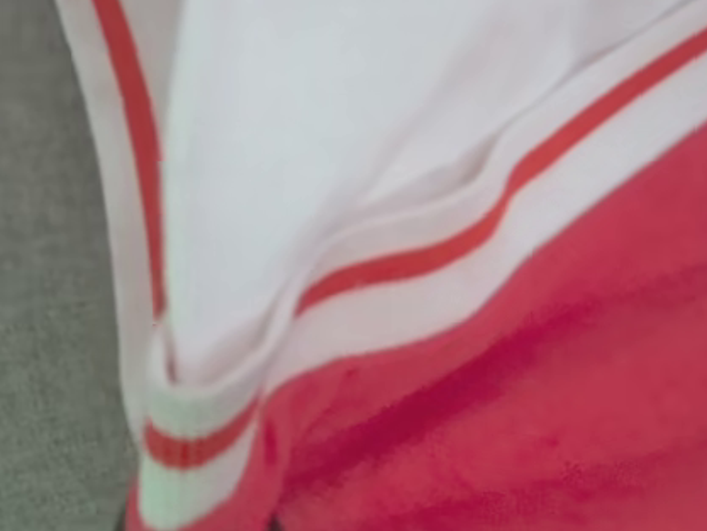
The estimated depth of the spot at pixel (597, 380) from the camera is 6 in.
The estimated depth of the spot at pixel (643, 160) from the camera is 6 in.
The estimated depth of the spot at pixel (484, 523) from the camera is 5 in.
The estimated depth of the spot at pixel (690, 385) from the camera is 6 in.
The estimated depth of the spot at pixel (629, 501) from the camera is 6 in.
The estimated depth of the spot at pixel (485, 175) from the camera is 5 in.
